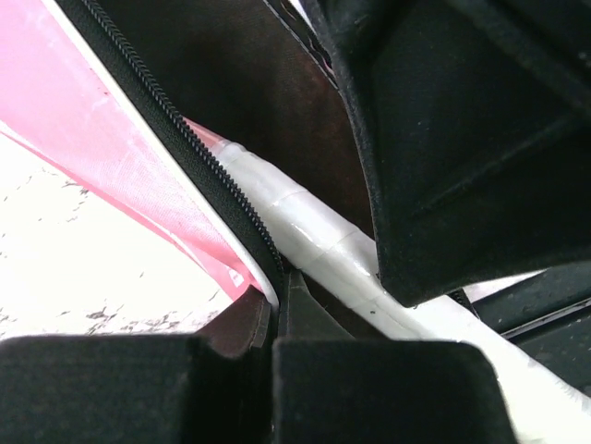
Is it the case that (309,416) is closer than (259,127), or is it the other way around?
(309,416)

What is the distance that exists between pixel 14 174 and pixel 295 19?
223mm

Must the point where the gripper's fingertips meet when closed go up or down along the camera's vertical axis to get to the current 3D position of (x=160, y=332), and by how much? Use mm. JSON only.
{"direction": "down", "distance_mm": 57}

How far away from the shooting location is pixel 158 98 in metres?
0.11

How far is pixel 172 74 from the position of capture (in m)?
0.23

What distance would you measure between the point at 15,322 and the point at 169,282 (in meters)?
0.13

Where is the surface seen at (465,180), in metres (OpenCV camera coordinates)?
(0.035, -0.009, 0.075)

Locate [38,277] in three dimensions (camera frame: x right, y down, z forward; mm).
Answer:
(-192, 38, 264)

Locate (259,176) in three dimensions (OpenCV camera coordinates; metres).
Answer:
(-0.015, -0.019, 0.137)

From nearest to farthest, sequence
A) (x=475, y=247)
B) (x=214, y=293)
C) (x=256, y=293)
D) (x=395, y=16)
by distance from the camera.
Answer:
(x=395, y=16)
(x=475, y=247)
(x=256, y=293)
(x=214, y=293)

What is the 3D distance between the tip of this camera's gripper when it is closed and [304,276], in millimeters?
13

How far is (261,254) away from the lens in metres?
0.11

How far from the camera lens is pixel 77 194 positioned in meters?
0.25

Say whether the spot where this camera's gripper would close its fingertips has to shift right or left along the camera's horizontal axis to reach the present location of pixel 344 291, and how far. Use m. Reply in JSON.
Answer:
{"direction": "right", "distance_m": 0.023}

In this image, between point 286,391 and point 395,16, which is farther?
point 395,16

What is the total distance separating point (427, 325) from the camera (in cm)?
12.9

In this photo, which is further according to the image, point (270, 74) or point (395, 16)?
point (270, 74)

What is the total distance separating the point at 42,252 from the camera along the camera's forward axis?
0.855 feet

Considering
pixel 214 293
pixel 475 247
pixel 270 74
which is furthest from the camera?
pixel 214 293

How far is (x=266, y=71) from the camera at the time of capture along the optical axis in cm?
21.1

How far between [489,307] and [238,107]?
0.655ft

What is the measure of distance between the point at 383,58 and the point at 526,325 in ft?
0.73

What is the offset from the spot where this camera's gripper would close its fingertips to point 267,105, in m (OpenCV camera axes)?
(-0.012, -0.091, 0.067)

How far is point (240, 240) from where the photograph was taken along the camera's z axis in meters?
0.11

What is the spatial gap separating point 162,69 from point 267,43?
72 mm

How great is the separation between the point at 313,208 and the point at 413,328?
57 mm

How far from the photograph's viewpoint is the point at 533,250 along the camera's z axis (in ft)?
0.24
